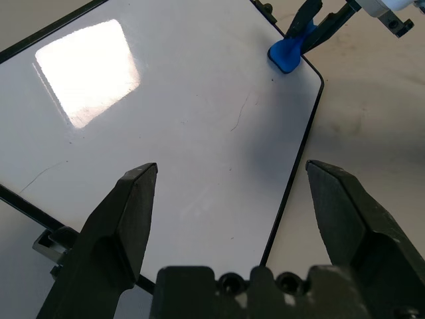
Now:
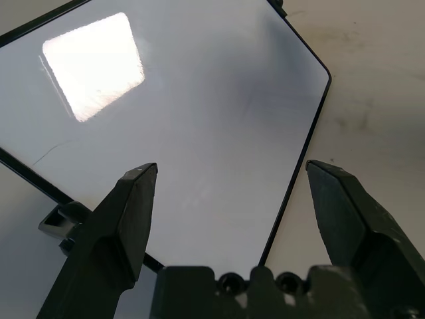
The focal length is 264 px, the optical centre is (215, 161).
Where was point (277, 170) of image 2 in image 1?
[274, 176]
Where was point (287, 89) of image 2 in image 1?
[281, 95]
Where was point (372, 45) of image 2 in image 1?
[363, 49]
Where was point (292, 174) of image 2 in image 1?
[288, 179]
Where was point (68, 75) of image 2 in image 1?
[65, 88]
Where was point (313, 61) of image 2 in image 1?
[307, 66]
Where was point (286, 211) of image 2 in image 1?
[283, 216]
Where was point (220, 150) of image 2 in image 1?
[217, 158]
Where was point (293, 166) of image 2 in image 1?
[289, 171]
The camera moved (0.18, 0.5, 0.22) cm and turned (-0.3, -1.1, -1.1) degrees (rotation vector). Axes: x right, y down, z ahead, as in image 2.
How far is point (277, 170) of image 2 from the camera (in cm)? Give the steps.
Match in image 1: (274, 176)
Lens distortion: small
Corrected for the turn = (274, 176) rotated by (0.3, 1.1, 1.1) degrees = (279, 176)
Shift in y = 176 − 170 = 6 px, too small to triangulate
Depth ≈ 22.4 cm
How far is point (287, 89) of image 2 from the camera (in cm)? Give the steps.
Match in image 1: (281, 95)
Lens distortion: small
Corrected for the turn = (281, 95) rotated by (0.3, 1.1, 1.1) degrees = (288, 95)
Shift in y = 95 − 89 = 6 px, too small to triangulate
Depth ≈ 26.2 cm
